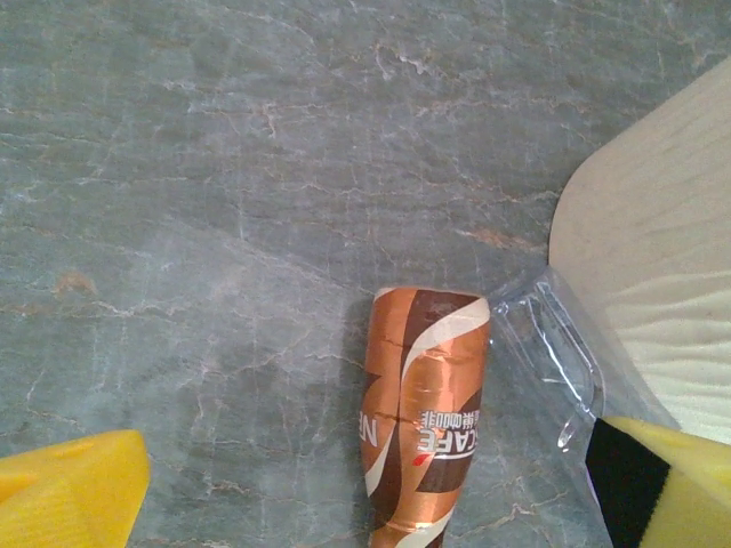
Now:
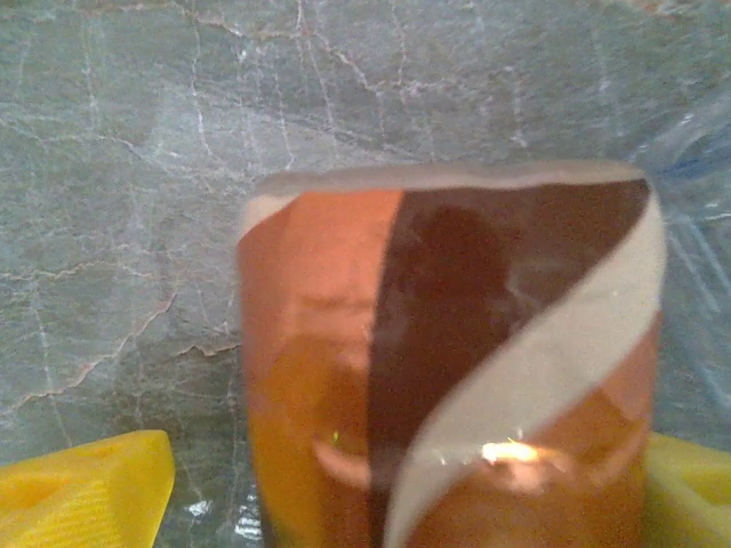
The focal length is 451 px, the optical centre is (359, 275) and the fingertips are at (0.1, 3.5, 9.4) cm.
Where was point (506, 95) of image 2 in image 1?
[441, 269]
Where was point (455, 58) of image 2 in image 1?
[423, 254]
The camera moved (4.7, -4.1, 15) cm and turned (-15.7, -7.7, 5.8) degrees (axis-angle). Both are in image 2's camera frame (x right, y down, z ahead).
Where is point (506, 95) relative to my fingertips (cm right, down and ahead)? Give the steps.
Match in image 1: (441, 269)
Lens distortion: small, but the point shifts too little to triangulate reliably
Depth by eye ≈ 10.5 cm
Right of the camera = (x − centre x) × depth ÷ focal length = (506 − 359) × 10.5 ÷ 451 = 3.4 cm
Down from the camera = (y − centre y) × depth ÷ focal length = (95 − 275) × 10.5 ÷ 451 = -4.2 cm
Offset = (right, down, depth) − fingertips = (3.4, -4.2, 10.5) − (0.1, 3.5, 9.4) = (3.3, -7.7, 1.1) cm
Between the fingers? no
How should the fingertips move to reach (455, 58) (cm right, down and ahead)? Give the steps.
Match in image 1: (423, 254)
Lens distortion: small
With the camera's turn undone = (423, 254) rotated by (15.7, 7.7, -5.8) degrees = (483, 112)
Shift in y = 112 − 58 = 54 px
Pixels from centre = 112 − 275 = -163 px
Depth = (focal length × move down − pixels from centre × move ahead) ÷ shift = (451 × (-4.1) − (-163) × 15) ÷ 54 = (-1849.1 − (-2445)) ÷ 54 = 595.9 ÷ 54 = 11.0 cm
Right of the camera = (x − centre x) × depth ÷ focal length = (455 − 359) × 11.0 ÷ 451 = 2.3 cm
Down from the camera = (y − centre y) × depth ÷ focal length = (58 − 275) × 11.0 ÷ 451 = -5.3 cm
Offset = (right, down, depth) − fingertips = (2.3, -5.3, 11.0) − (0.1, 3.5, 9.4) = (2.2, -8.8, 1.6) cm
Between the fingers? no
